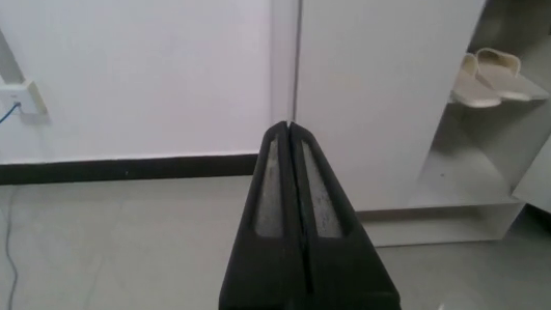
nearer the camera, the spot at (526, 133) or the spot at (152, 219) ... The spot at (526, 133).
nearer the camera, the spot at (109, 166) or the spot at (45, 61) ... The spot at (45, 61).
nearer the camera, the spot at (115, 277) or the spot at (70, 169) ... The spot at (115, 277).
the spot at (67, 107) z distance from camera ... 759 mm.
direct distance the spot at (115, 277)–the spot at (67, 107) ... 402 mm.
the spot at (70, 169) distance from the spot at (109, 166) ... 104 mm.
